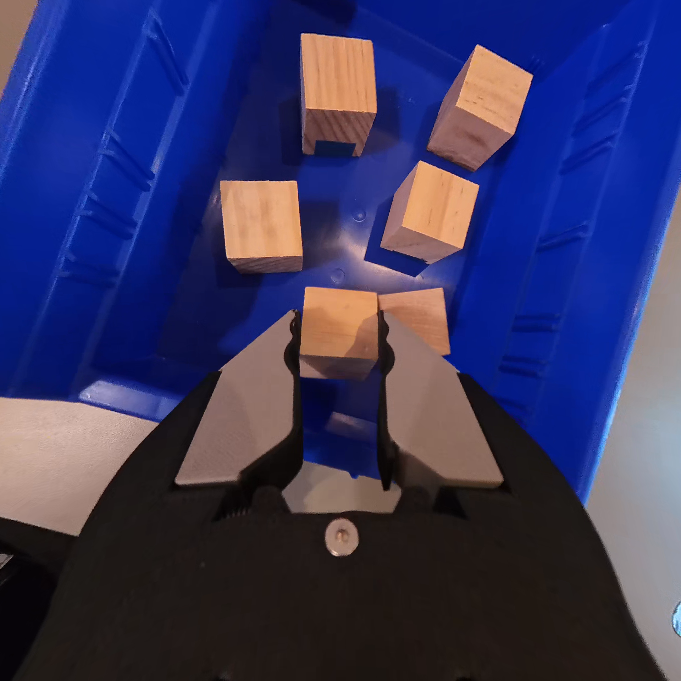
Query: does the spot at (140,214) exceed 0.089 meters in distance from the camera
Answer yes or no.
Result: yes
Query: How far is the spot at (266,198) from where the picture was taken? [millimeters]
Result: 147 millimeters
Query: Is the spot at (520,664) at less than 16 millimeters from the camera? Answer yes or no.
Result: no
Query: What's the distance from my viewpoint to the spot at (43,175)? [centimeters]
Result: 8.7 centimeters
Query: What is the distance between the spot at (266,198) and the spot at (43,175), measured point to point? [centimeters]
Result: 8.3 centimeters
